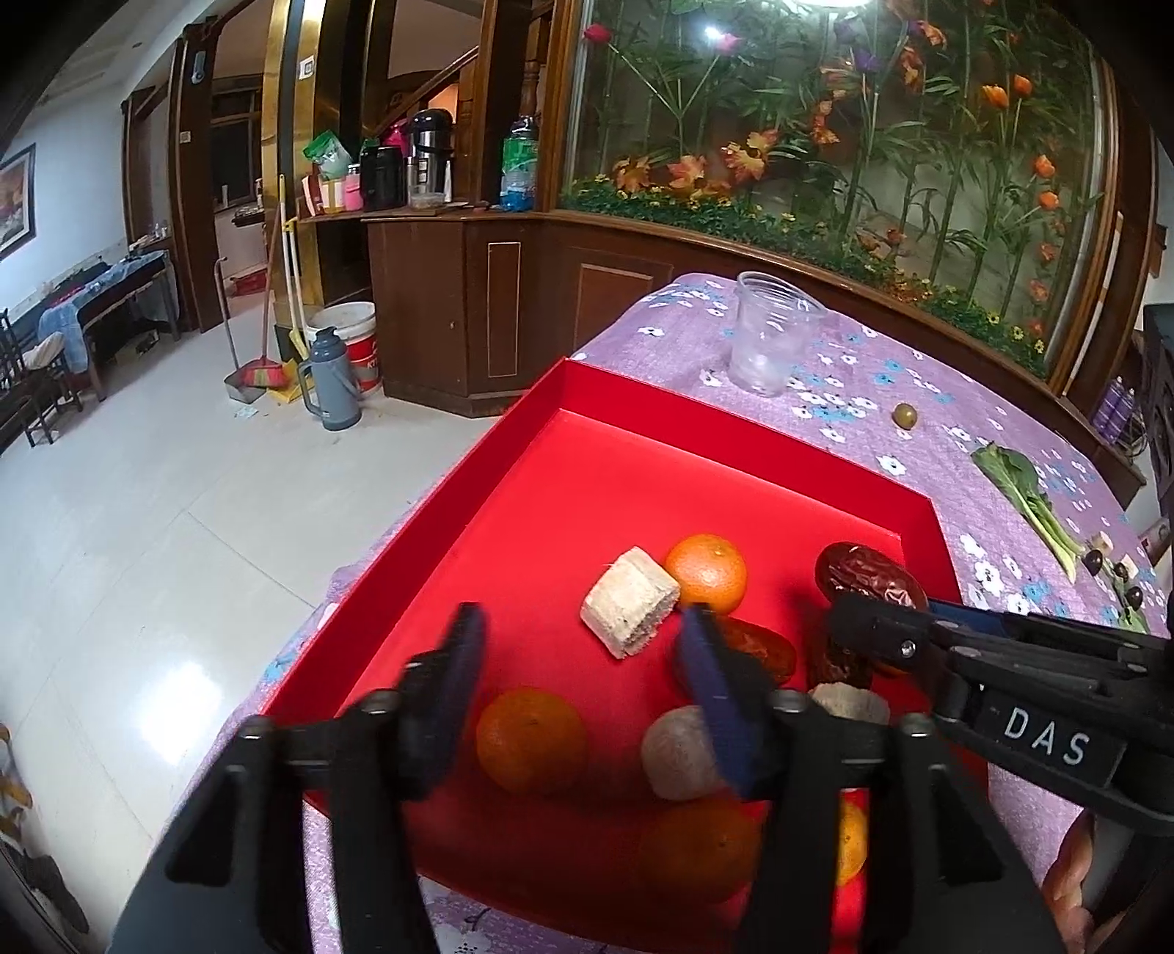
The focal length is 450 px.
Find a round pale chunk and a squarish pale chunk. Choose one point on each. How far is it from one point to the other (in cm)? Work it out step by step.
Round pale chunk: at (679, 753), depth ≈ 10.7 cm
Squarish pale chunk: at (629, 602), depth ≈ 14.1 cm
Gap across the image ≈ 3.8 cm
Depth gap = 14.1 − 10.7 = 3.4 cm
Straight-line distance = √(gap across the image² + depth gap²) = √(3.8² + 3.4²) = 5.1 cm
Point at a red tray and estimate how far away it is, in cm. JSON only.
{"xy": [514, 456], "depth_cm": 21.7}
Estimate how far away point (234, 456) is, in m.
1.336
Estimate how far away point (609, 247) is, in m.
1.195
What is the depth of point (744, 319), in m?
0.314
